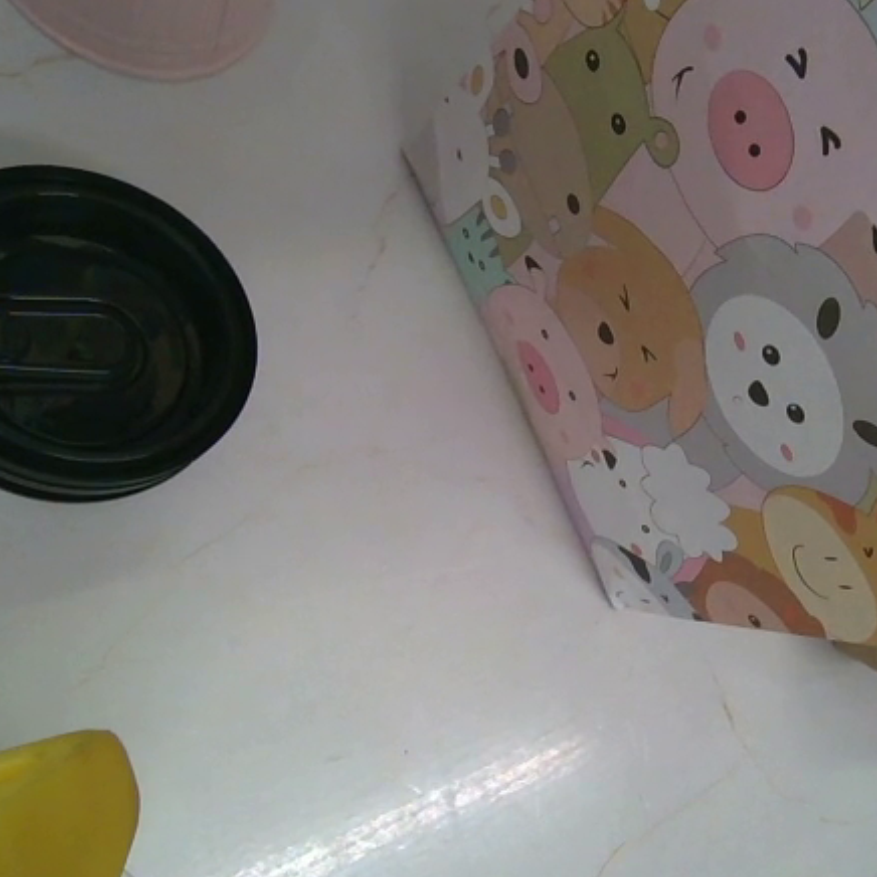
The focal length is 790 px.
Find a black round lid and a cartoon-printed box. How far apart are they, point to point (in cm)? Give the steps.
Black round lid: pixel (67, 326), depth ≈ 22.4 cm
Cartoon-printed box: pixel (805, 256), depth ≈ 18.2 cm
Difference across the image ≈ 19.5 cm
Depth difference = 22.4 − 18.2 = 4.2 cm
Distance = √(difference across the image² + depth difference²) = √(19.5² + 4.2²) = 19.9 cm
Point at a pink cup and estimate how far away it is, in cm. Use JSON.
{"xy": [147, 35], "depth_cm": 24.7}
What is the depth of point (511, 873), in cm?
31.0
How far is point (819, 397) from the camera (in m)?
0.197
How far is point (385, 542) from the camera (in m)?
0.295
